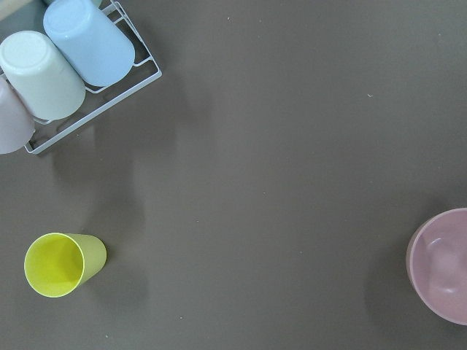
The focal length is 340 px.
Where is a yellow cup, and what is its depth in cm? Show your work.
Location: (63, 264)
Edges: (24, 265), (104, 265)
Size in pixels = 104 - 24 = 80 px
Actual size: about 9.6 cm
Depth = focal length * actual size / size in pixels = 340 * 9.6 / 80 = 40.8 cm
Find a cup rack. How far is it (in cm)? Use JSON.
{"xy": [99, 109], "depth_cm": 48.1}
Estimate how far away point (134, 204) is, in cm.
47.6
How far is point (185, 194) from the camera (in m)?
0.472
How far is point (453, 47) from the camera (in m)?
0.462
